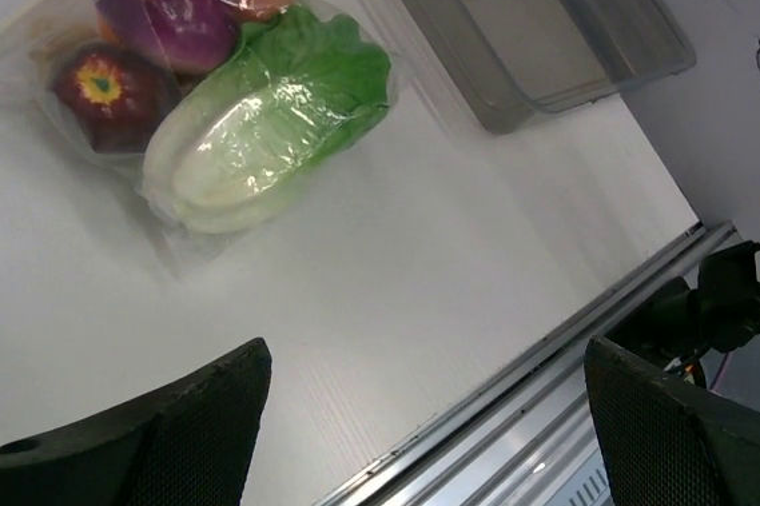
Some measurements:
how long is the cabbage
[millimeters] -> 182 mm
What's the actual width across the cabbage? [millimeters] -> 81 mm
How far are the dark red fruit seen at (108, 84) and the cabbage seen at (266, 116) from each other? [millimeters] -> 86 mm
